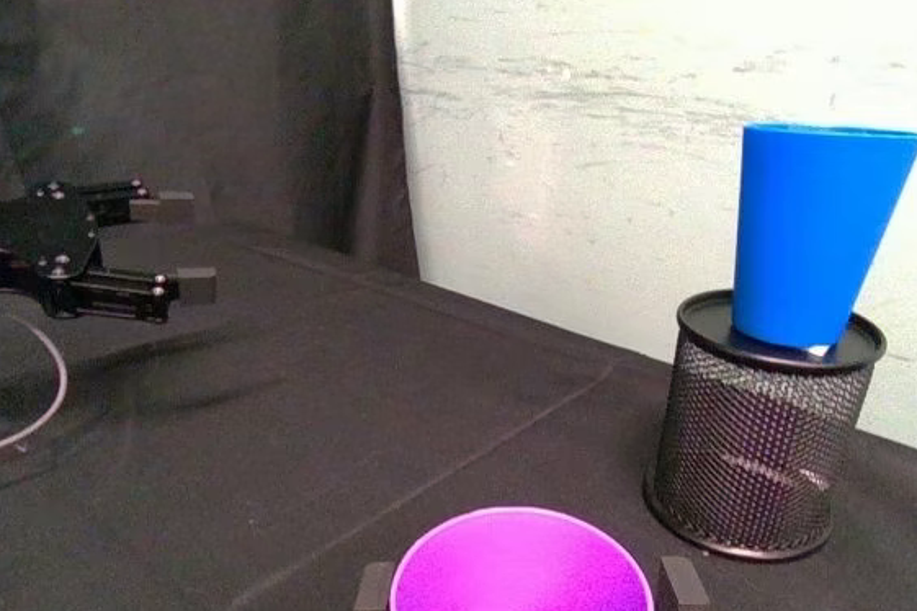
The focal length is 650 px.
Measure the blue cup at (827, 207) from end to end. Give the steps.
True span ~ 8.4 cm
Edges: (819, 344), (833, 128)
Span in pixels = sqrt((833 - 819)**2 + (344 - 128)**2) = 216 px
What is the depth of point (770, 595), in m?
0.266
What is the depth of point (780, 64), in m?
0.595
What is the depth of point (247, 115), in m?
0.791
